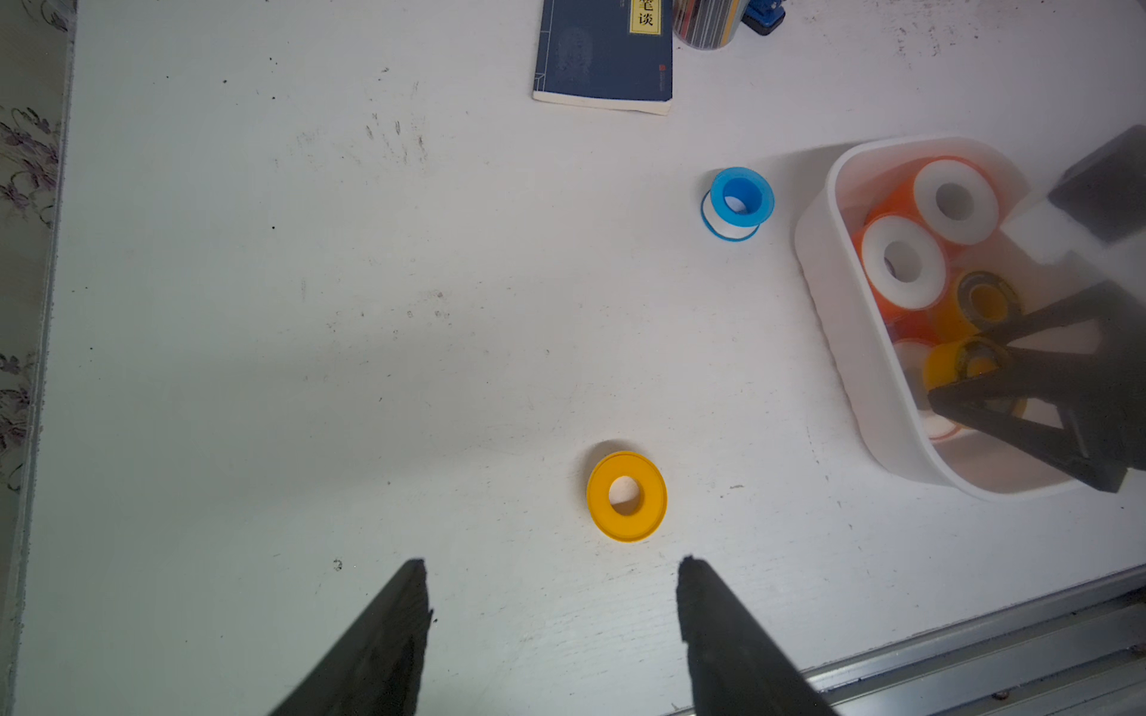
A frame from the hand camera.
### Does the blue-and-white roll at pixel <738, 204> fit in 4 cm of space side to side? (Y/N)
N

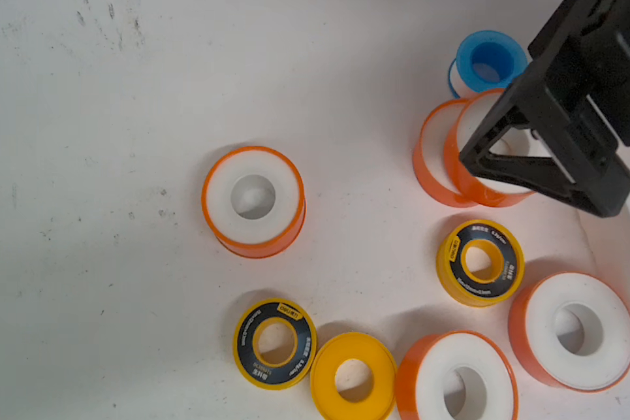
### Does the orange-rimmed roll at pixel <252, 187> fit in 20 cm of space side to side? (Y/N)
Y

